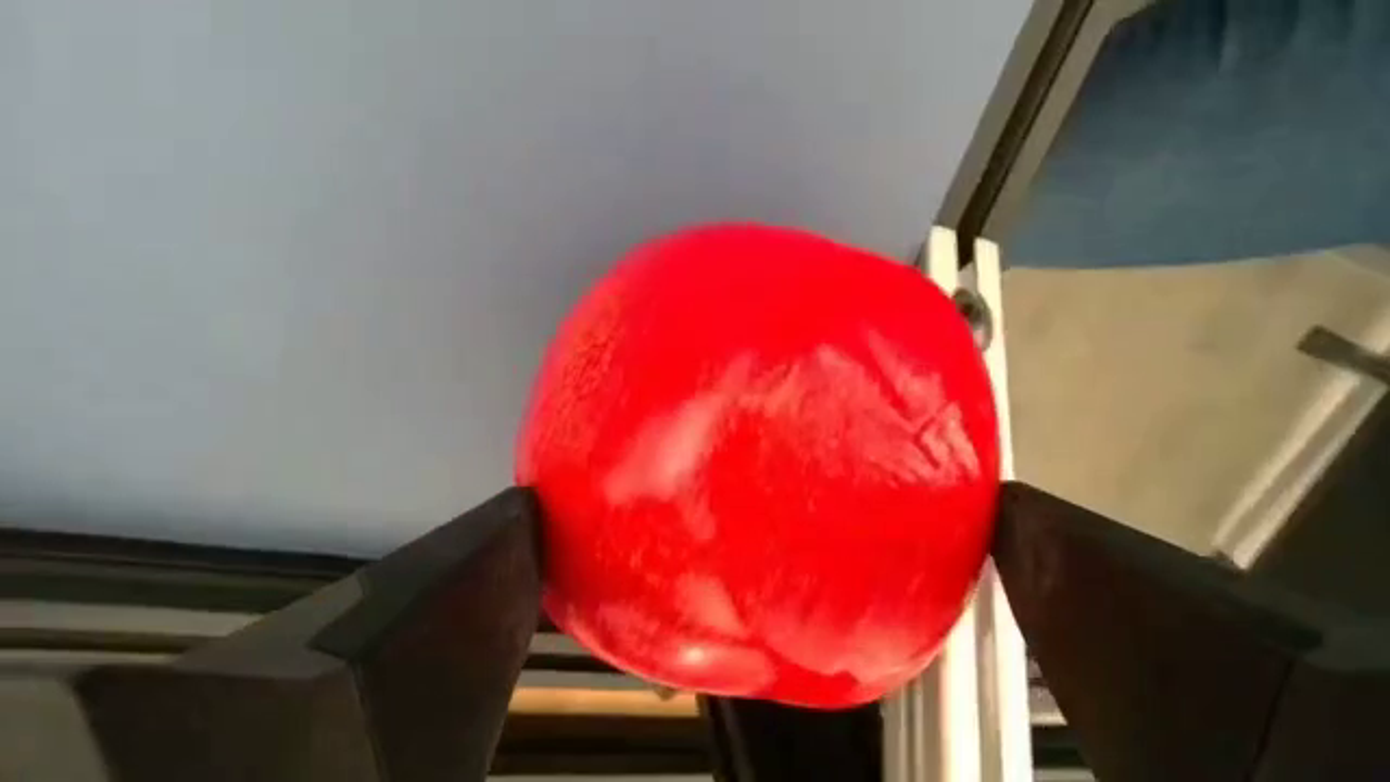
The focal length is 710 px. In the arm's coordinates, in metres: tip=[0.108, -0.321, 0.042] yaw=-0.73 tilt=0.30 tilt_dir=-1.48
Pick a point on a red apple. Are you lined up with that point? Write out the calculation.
Red apple: pixel (761, 461)
Spot straight below the gripper: (765, 519)
Offset right in the image ≈ -0.005 m
Offset up in the image ≈ 0.019 m
Image right, in the arm's axes = (cos(yaw), sin(yaw)) = (cos(-0.73), sin(-0.73)) = (0.745, -0.667)
Image up, in the arm's axes = (-sin(yaw), cos(yaw)) = (0.667, 0.745)
Move = offset right · image right + offset up · image up = -0.005 · (0.745, -0.667) + 0.019 · (0.667, 0.745) = (0.009, 0.017) m
Goal = tip + move = (0.108, -0.321) + (0.009, 0.017) = (0.117, -0.304) m
Length of the move = √(0.009² + 0.017²) = 0.019 m
Lined up (within 0.02 m)? 0.019 < 0.02, so yes
